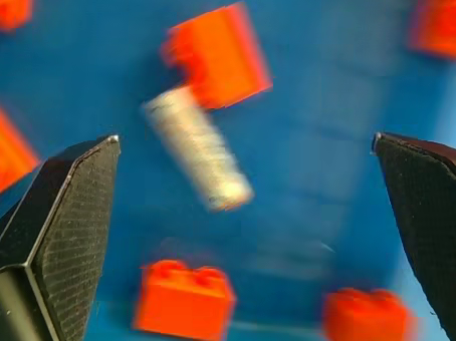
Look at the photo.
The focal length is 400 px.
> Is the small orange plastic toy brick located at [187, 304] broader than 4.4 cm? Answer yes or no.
No.
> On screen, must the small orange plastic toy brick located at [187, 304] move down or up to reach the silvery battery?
Up.
